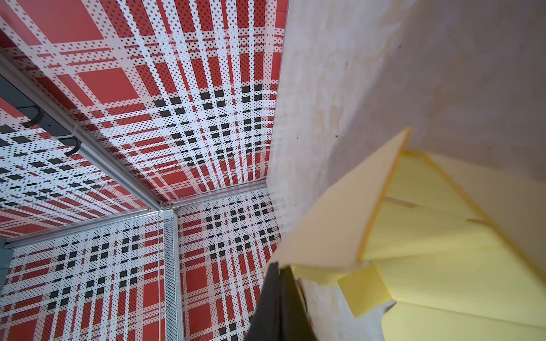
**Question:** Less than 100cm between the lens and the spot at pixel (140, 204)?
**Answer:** yep

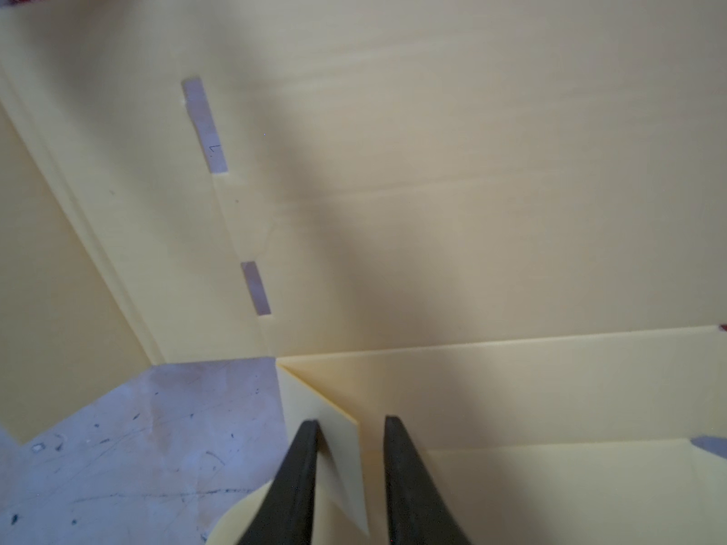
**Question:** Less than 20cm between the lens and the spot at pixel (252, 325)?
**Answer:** yep

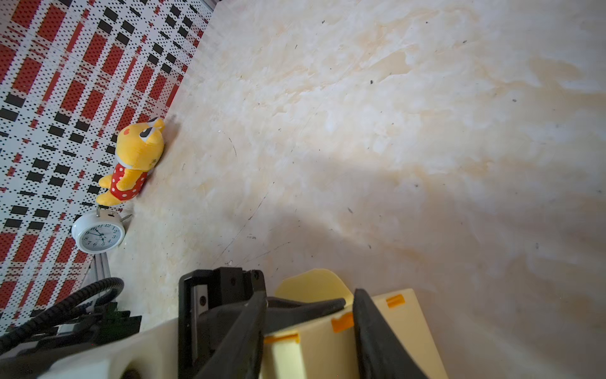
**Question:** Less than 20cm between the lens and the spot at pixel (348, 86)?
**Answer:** nope

